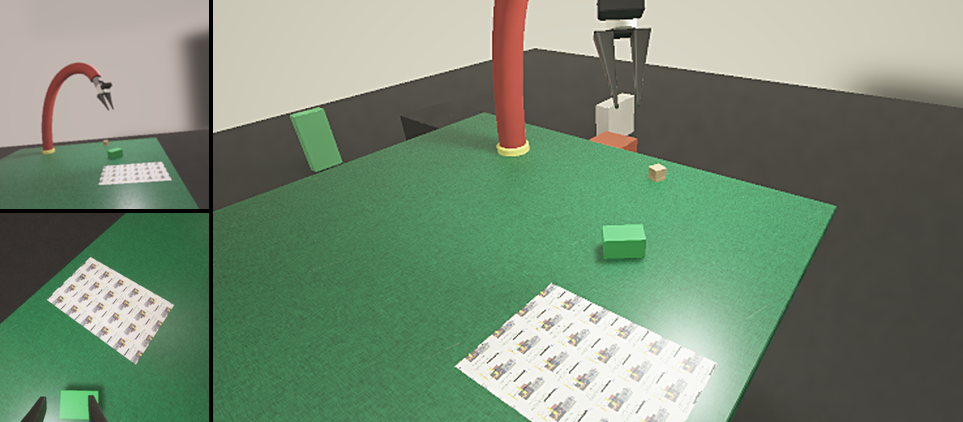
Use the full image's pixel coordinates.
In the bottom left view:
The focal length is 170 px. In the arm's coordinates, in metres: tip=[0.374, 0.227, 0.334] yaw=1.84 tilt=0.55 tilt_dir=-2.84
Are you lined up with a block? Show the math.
Block: at (75, 404)
Spot straight below the gripper: (78, 399)
Gap right in the picture ≈ -0.007 m
Gap up in the picture ≈ -0.009 m
Picture right, in the arm's axes = (cos(yaw), sin(yaw)) = (cos(1.84), sin(1.84)) = (-0.266, 0.964)
Picture up, in the arm's axes = (-sin(yaw), cos(yaw)) = (-0.964, -0.266)
Move = gap right × picture right + gap up × picture up = -0.007 × (-0.266, 0.964) + (-0.009) × (-0.964, -0.266) = (0.011, -0.004) m
New position = tip + move = (0.374, 0.227) + (0.011, -0.004) = (0.385, 0.223) m
Length of the move = √(0.011² + (-0.004)²) = 0.012 m
Lined up (within 0.02 m)? 0.012 < 0.02, so yes
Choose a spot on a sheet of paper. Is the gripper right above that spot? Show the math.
Sheet of paper: at (112, 307)
Spot straight below the gripper: (78, 399)
Gap right in the picture ≈ 0.096 m
Gap up in the picture ≈ 0.228 m
Picture right, in the arm's axes = (cos(yaw), sin(yaw)) = (cos(1.84), sin(1.84)) = (-0.266, 0.964)
Picture up, in the arm's axes = (-sin(yaw), cos(yaw)) = (-0.964, -0.266)
Move = gap right × picture right + gap up × picture up = 0.096 × (-0.266, 0.964) + 0.228 × (-0.964, -0.266) = (-0.245, 0.032) m
New position = tip + move = (0.374, 0.227) + (-0.245, 0.032) = (0.129, 0.259) m
Length of the move = √((-0.245)² + 0.032²) = 0.247 m
Lined up (within 0.02 m)? 0.247 ≥ 0.02, so no
